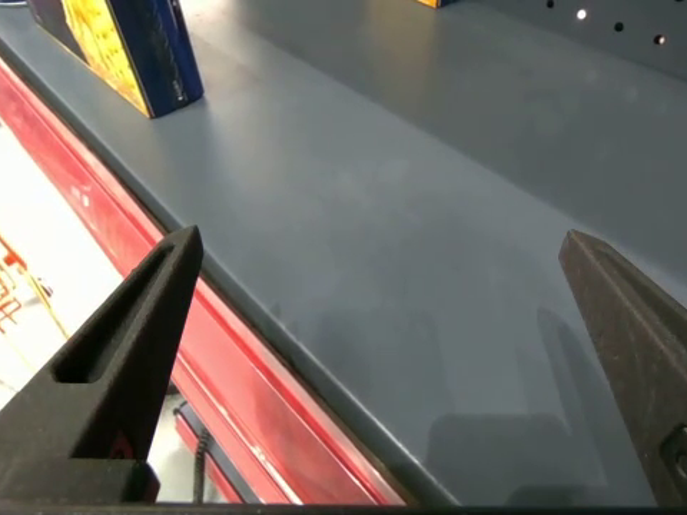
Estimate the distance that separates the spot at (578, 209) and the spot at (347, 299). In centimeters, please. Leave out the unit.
11.6

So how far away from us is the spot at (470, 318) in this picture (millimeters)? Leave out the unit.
169

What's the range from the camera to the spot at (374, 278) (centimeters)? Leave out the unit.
18.2

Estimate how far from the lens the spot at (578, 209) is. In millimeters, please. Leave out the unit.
207

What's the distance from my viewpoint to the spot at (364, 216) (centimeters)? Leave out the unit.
20.3

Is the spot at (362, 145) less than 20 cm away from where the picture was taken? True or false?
False

